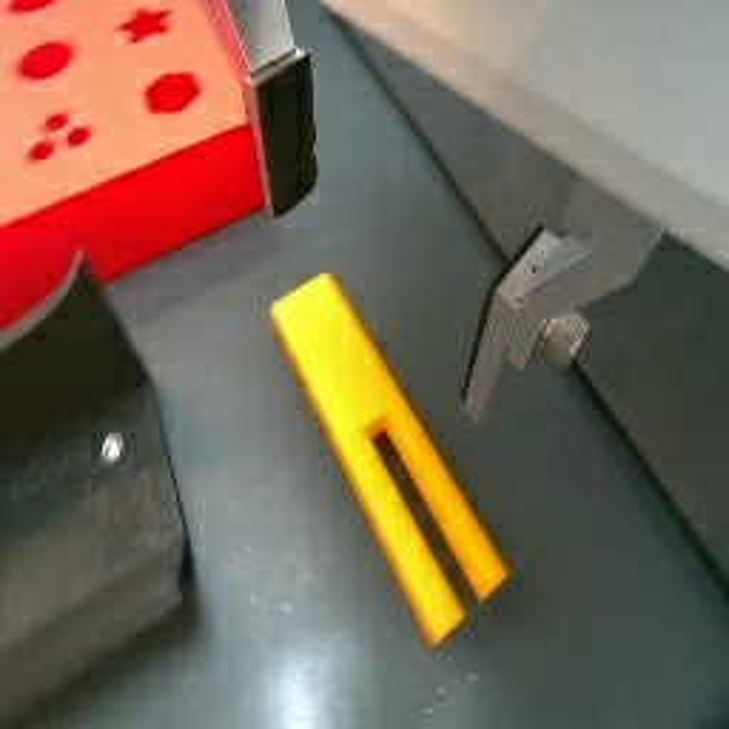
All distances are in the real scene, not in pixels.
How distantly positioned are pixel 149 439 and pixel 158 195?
0.108 m

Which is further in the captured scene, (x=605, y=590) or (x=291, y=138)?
(x=605, y=590)

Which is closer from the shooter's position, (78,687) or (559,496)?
(78,687)

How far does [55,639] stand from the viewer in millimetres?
168

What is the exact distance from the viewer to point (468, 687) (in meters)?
0.179

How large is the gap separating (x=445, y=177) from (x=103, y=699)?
28.7cm

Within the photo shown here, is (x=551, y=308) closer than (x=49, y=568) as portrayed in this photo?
Yes

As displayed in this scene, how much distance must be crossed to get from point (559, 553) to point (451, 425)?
0.066 meters

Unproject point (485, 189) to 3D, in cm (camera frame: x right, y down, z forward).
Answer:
(8.1, -8.2, 27.6)

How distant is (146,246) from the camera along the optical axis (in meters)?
0.270

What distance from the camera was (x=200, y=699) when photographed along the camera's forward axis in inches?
7.06

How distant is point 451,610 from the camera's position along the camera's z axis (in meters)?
0.177

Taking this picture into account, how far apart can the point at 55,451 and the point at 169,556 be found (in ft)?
0.266

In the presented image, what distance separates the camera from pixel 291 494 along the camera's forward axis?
21.5 cm

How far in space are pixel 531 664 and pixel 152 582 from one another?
155mm

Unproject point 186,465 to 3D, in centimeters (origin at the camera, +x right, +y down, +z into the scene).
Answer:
(-8.5, 3.8, 22.2)

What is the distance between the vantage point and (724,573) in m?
0.188

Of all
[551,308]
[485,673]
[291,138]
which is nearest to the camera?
[551,308]

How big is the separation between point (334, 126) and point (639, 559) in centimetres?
27.9

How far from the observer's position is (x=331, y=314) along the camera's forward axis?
9.45 inches

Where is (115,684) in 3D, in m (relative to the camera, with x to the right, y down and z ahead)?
(-0.099, 0.099, 0.182)

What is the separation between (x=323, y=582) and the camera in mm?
197

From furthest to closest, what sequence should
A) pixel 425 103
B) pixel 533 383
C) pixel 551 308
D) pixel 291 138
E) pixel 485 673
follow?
pixel 425 103 > pixel 533 383 > pixel 485 673 > pixel 291 138 > pixel 551 308
